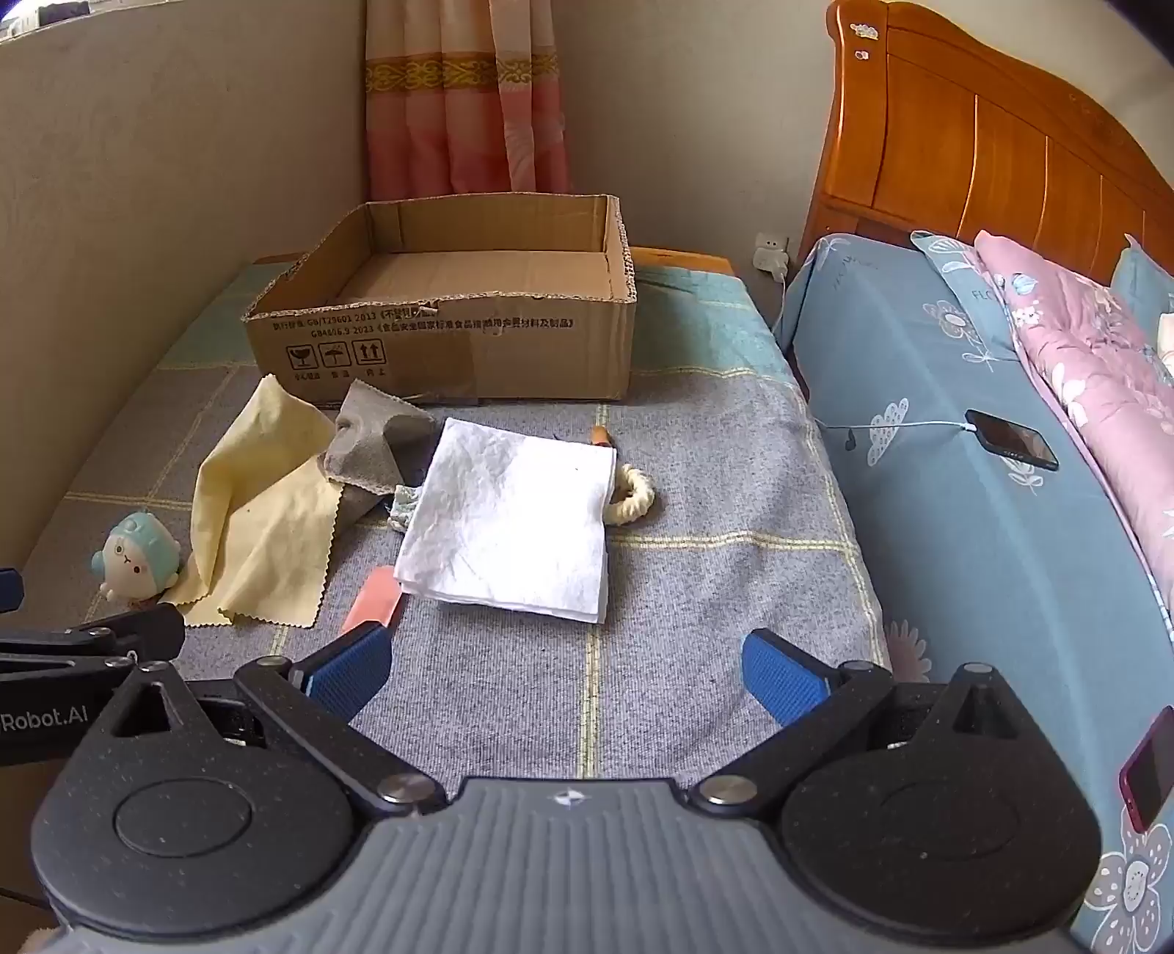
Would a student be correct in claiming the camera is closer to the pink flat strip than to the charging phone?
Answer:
yes
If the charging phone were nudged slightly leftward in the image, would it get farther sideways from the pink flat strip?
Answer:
no
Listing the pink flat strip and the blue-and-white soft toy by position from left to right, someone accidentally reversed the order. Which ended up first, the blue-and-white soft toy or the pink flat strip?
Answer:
the pink flat strip
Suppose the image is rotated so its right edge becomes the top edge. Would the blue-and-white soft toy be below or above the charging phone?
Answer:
below
